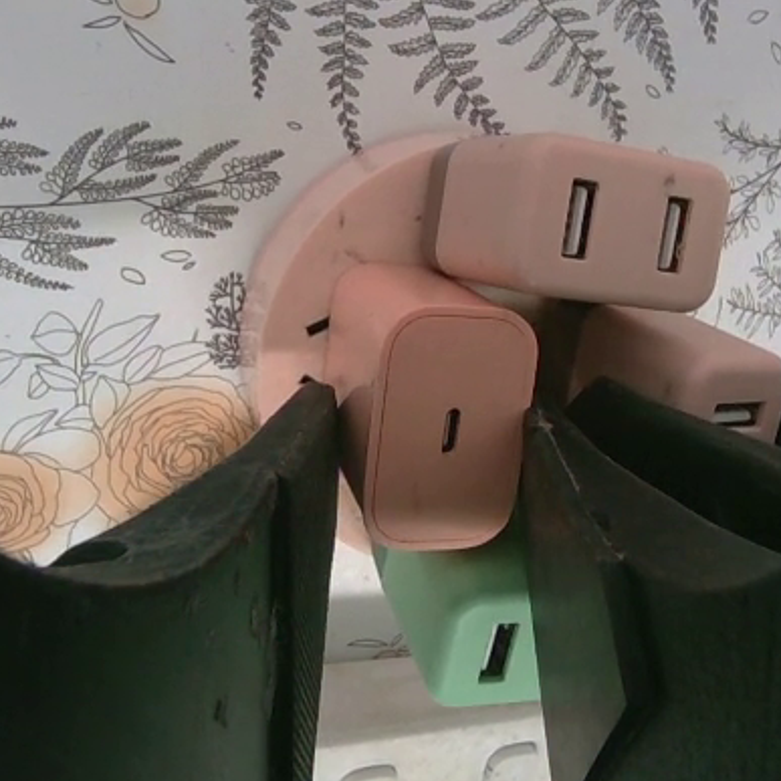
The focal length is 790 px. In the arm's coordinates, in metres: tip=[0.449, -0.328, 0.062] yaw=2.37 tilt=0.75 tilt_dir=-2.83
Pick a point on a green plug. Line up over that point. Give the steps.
Green plug: pixel (481, 636)
Going straight down, the gripper lands at: (426, 403)
Error right in the picture ≈ 0.002 m
Error up in the picture ≈ -0.038 m
Picture right, in the arm's axes = (cos(yaw), sin(yaw)) = (cos(2.37), sin(2.37)) = (-0.717, 0.697)
Picture up, in the arm's axes = (-sin(yaw), cos(yaw)) = (-0.697, -0.717)
Move = error right × picture right + error up × picture up = 0.002 × (-0.717, 0.697) + (-0.038) × (-0.697, -0.717) = (0.025, 0.029) m
Goal = tip + move = (0.449, -0.328) + (0.025, 0.029) = (0.474, -0.299) m
Length of the move = √(0.025² + 0.029²) = 0.038 m
Lined up before the move (within 0.02 m)? 0.038 ≥ 0.02, so no
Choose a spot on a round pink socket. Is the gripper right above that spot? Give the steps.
Round pink socket: pixel (303, 253)
Going straight down, the gripper lands at: (426, 403)
Error right in the picture ≈ -0.015 m
Error up in the picture ≈ 0.025 m
Picture right, in the arm's axes = (cos(yaw), sin(yaw)) = (cos(2.37), sin(2.37)) = (-0.717, 0.697)
Picture up, in the arm's axes = (-sin(yaw), cos(yaw)) = (-0.697, -0.717)
Move = error right × picture right + error up × picture up = -0.015 × (-0.717, 0.697) + 0.025 × (-0.697, -0.717) = (-0.007, -0.028) m
Goal = tip + move = (0.449, -0.328) + (-0.007, -0.028) = (0.442, -0.356) m
Length of the move = √((-0.007)² + (-0.028)²) = 0.029 m
Lined up (within 0.02 m)? 0.029 ≥ 0.02, so no
